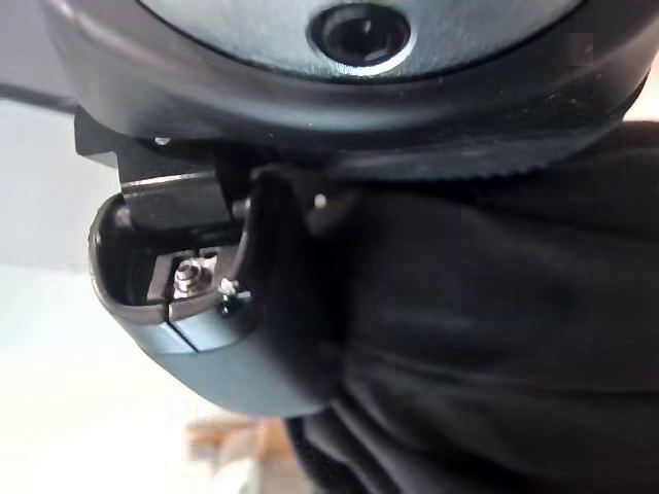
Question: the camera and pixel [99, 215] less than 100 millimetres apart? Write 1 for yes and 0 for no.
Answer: 1

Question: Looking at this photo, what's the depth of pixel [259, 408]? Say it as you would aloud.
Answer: ninety millimetres

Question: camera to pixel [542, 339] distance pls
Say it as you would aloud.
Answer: seventy-eight millimetres

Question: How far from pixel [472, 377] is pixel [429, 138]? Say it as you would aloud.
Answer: sixty-two millimetres

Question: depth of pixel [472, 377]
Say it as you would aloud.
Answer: eighty-two millimetres

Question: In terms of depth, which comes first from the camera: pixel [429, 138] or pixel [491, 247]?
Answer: pixel [429, 138]

